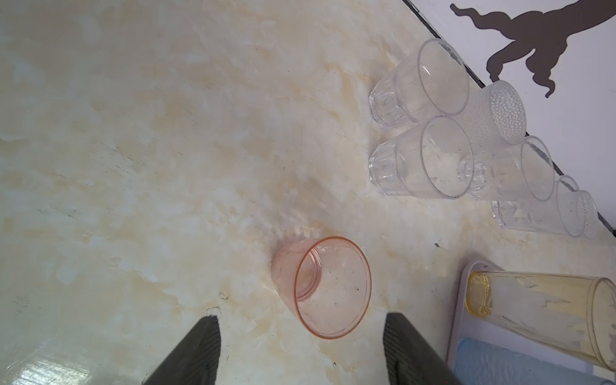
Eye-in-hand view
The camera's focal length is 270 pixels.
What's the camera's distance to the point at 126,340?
8.6 in.
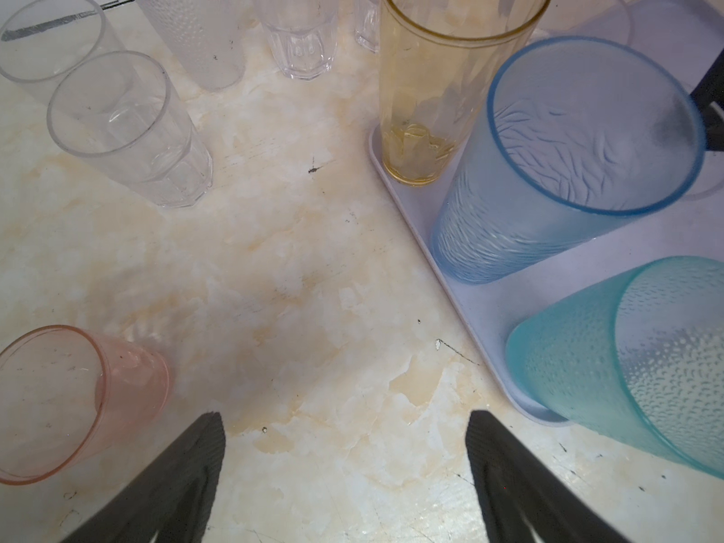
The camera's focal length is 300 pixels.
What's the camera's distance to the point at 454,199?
7.2 in.
